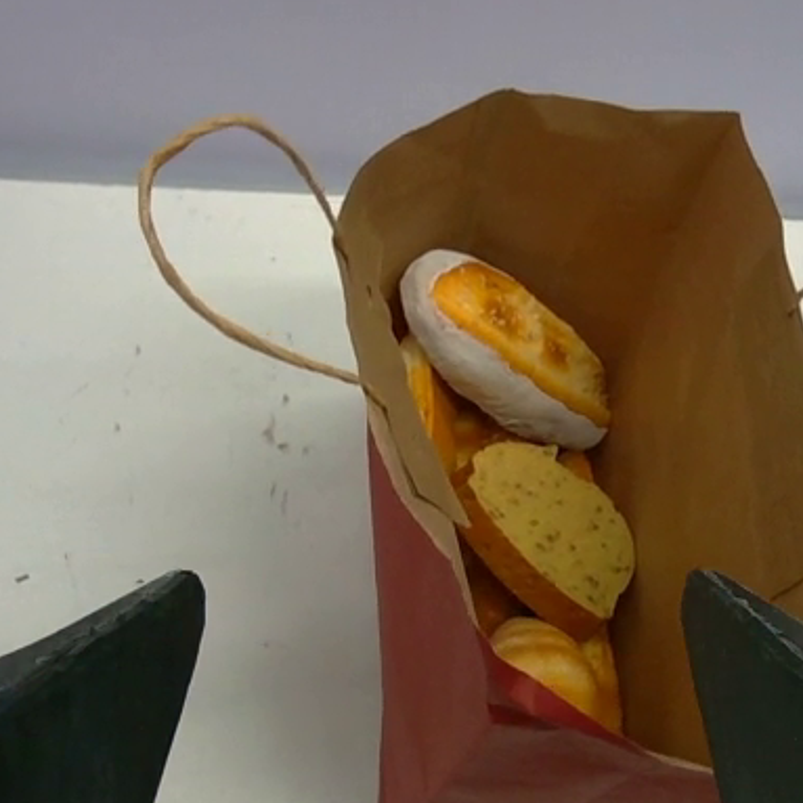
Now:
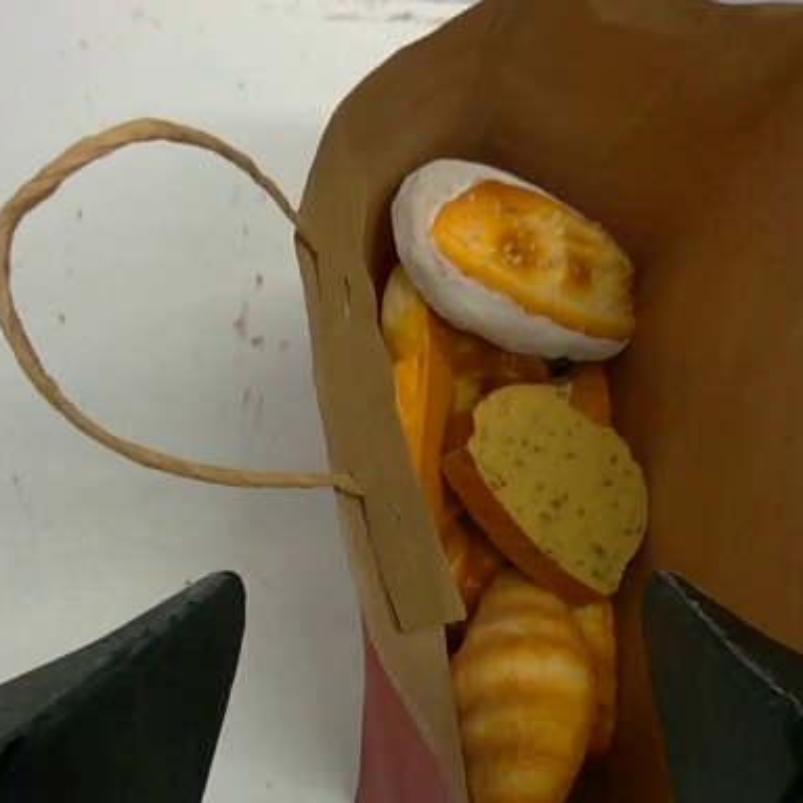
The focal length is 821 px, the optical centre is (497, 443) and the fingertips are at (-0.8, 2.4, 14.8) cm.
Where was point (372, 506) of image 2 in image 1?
[393, 414]
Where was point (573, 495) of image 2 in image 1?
[564, 534]
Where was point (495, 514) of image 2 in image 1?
[496, 542]
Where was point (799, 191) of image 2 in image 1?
[715, 250]
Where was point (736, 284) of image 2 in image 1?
[682, 340]
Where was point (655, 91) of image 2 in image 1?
[597, 192]
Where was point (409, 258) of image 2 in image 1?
[415, 317]
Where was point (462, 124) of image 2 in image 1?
[453, 230]
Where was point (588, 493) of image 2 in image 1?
[578, 533]
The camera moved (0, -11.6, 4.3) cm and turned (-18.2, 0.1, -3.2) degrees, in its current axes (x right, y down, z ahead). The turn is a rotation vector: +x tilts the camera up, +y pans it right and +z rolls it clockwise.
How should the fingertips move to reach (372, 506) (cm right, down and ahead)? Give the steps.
Same point in image 1: (393, 414)
Lens distortion: small
With the camera's turn undone = (393, 414) rotated by (18.2, -0.1, 3.2) degrees = (394, 134)
Disparity in y = 134 − 506 = -372 px
Pixels from centre = 134 − 443 = -309 px
Depth = (focal length × move down − pixels from centre × move ahead) / disparity = (821 × (-11.6) − (-309) × 4.3) / (-372) = (-9523.6 − (-1328.7)) / (-372) = -8194.9 / (-372) = 22.0 cm
Right of the camera = (x − centre x) × depth / focal length = (372 − 497) × 22.0 / 821 = -3.3 cm
Down from the camera = (y − centre y) × depth / focal length = (506 − 443) × 22.0 / 821 = 1.7 cm
From the fingertips = (right, down, depth) − fingertips = (-3.3, 1.7, 22.0) − (-0.8, 2.4, 14.8) = (-2.5, -0.7, 7.2) cm
Would the fingertips close on that exact spot? no
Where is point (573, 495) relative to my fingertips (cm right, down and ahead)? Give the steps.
Same point in image 1: (564, 534)
Lens distortion: small
With the camera's turn undone = (564, 534) rotated by (18.2, -0.1, 3.2) degrees = (566, 274)
Disparity in y = 274 − 495 = -221 px
Pixels from centre = 274 − 443 = -169 px
Depth = (focal length × move down − pixels from centre × move ahead) / disparity = (821 × (-11.6) − (-169) × 4.3) / (-221) = (-9523.6 − (-726.7)) / (-221) = -8796.9 / (-221) = 39.8 cm
Right of the camera = (x − centre x) × depth / focal length = (573 − 497) × 39.8 / 821 = 3.7 cm
Down from the camera = (y − centre y) × depth / focal length = (495 − 443) × 39.8 / 821 = 2.5 cm
From the fingertips = (right, down, depth) − fingertips = (3.7, 2.5, 39.8) − (-0.8, 2.4, 14.8) = (4.5, 0.1, 25.0) cm
Would the fingertips close on that exact spot? no
